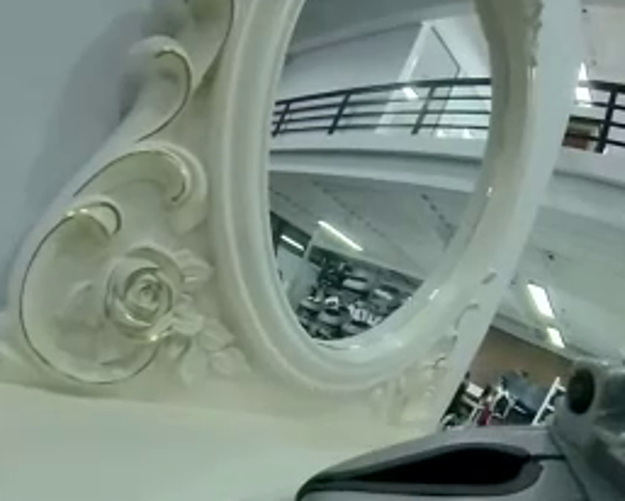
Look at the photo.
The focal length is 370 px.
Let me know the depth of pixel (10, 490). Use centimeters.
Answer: 11.5
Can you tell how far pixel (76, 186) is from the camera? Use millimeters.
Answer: 216
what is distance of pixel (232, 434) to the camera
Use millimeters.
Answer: 296
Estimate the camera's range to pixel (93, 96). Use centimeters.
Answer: 24.7
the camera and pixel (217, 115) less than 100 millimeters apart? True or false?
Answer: false
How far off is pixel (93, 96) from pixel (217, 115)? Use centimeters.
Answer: 9.5
